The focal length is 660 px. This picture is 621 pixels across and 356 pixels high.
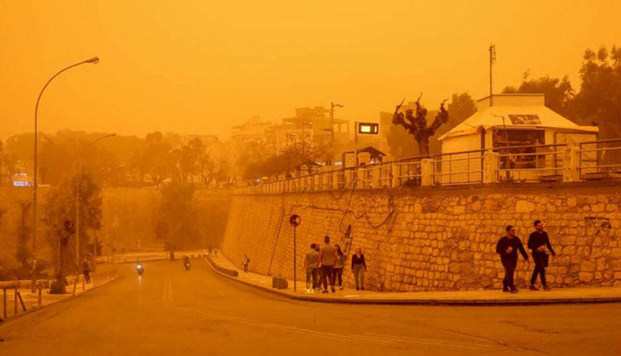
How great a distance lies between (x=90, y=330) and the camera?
44.9 ft

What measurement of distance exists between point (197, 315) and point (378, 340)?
6636mm

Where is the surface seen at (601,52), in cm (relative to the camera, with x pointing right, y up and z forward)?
(2080, 897, 4744)

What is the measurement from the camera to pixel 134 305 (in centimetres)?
2045

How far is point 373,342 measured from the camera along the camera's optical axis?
10.5 meters

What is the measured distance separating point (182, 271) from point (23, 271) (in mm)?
16363

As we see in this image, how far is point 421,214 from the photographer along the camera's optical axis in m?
20.0

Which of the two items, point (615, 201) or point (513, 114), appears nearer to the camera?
point (615, 201)

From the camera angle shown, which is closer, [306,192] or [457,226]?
[457,226]

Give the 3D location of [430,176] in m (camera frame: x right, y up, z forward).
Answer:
(3.62, 0.04, 20.11)

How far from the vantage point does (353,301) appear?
1731cm

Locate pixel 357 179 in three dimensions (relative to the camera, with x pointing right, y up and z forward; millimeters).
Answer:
(1853, -49, 26297)

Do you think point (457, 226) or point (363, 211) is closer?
point (457, 226)

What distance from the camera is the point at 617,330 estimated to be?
33.1 feet

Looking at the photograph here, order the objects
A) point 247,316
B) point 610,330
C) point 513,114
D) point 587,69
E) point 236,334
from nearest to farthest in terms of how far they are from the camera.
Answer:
point 610,330 < point 236,334 < point 247,316 < point 513,114 < point 587,69

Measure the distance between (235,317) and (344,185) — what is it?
14.0m

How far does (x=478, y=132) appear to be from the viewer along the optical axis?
950 inches

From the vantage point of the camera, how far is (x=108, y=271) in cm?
5659

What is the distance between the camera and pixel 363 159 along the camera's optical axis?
3741 cm

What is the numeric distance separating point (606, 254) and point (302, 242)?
2004 cm

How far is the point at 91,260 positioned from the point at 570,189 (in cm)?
4760

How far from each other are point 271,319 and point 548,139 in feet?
46.9

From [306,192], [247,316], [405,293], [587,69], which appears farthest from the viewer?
[587,69]
